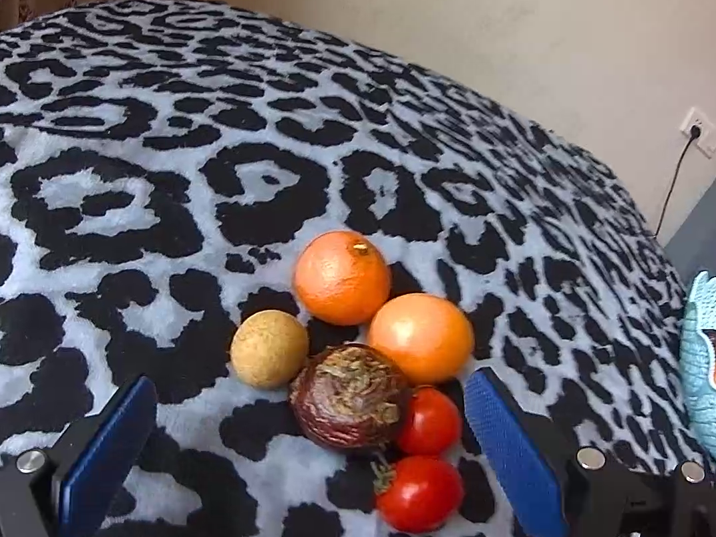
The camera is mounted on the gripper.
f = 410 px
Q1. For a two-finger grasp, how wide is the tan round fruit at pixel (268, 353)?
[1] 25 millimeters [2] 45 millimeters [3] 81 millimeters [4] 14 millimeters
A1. 1

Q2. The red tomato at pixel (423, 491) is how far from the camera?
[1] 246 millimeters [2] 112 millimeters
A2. 2

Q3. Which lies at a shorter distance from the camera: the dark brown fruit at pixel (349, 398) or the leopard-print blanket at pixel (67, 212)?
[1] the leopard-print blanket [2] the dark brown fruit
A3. 2

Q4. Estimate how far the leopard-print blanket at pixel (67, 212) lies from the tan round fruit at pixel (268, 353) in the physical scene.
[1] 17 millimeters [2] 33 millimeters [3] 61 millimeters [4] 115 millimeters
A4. 4

